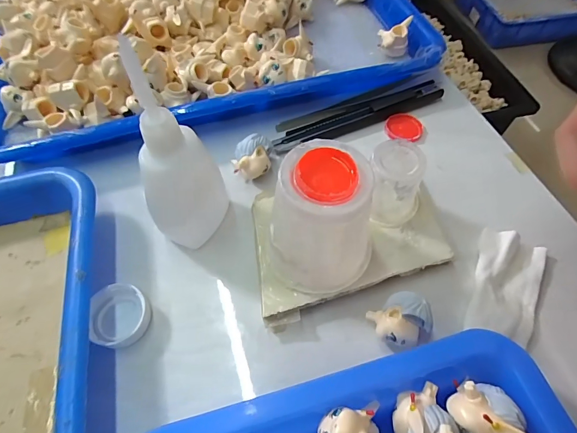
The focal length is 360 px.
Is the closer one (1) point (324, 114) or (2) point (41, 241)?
(2) point (41, 241)

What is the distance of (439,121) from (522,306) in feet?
0.457

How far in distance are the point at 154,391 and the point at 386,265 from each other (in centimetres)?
13.0

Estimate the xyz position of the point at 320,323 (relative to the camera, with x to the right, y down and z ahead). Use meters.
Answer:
(0.017, 0.055, 0.184)

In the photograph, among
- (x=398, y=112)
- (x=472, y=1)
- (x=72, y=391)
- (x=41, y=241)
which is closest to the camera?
(x=72, y=391)

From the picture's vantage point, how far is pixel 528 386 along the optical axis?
0.144 m

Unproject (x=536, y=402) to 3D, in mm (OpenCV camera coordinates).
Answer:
(99, 74, 142)

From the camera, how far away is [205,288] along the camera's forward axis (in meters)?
0.194

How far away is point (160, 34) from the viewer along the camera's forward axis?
0.258 m

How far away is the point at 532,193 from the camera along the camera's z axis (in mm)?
226

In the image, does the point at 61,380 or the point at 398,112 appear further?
the point at 398,112

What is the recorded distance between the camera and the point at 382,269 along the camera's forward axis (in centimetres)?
18.9

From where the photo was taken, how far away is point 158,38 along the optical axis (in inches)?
10.19

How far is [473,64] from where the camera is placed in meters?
0.652

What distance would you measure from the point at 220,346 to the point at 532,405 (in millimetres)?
136

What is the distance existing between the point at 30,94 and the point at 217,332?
21.0cm

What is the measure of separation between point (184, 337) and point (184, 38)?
222 mm

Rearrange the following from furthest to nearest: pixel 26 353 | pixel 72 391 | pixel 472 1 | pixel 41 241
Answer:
pixel 472 1 > pixel 41 241 > pixel 26 353 > pixel 72 391

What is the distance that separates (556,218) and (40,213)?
1.016 feet

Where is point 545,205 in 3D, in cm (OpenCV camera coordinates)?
(16.1, -0.7, 22.3)

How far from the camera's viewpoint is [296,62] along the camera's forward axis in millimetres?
256

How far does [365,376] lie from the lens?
5.78 inches

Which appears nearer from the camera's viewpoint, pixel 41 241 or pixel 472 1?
pixel 41 241
